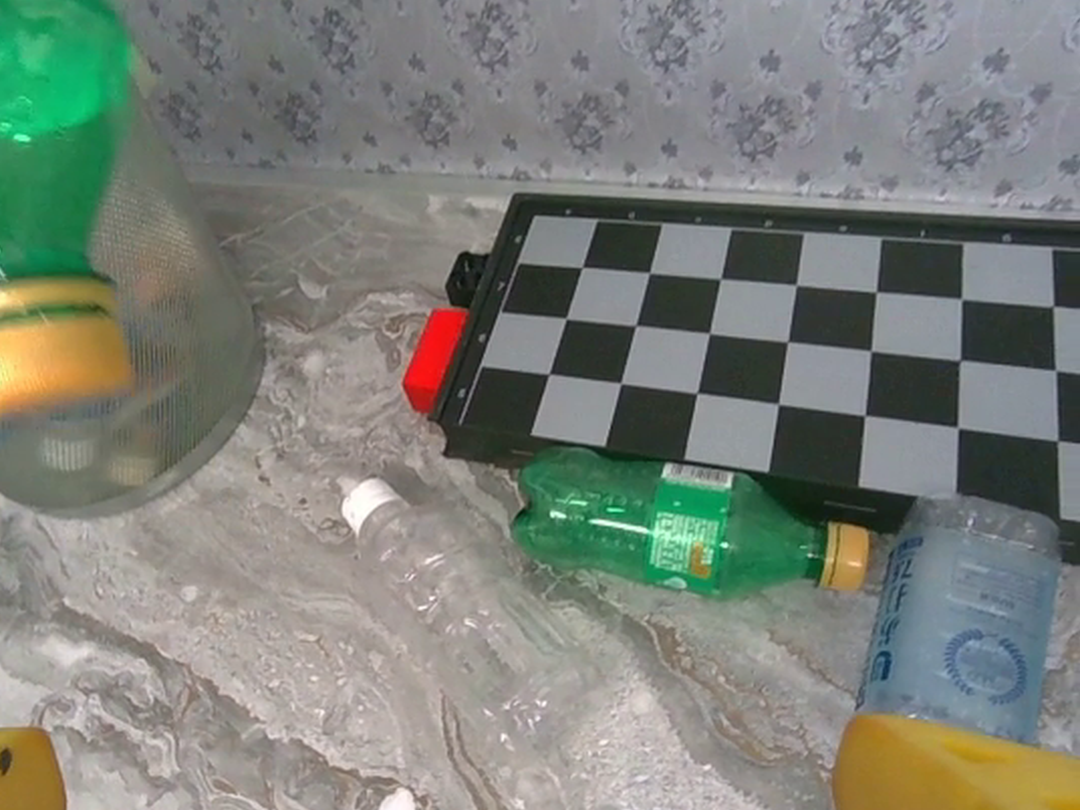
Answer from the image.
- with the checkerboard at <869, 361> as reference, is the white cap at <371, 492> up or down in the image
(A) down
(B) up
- (A) down
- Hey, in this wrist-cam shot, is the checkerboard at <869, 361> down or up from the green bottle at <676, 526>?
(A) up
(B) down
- (A) up
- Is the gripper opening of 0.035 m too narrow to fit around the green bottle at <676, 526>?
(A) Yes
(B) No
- (A) Yes
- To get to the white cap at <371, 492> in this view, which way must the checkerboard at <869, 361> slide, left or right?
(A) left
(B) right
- (A) left
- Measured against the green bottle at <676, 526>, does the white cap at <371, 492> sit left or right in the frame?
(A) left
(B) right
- (A) left
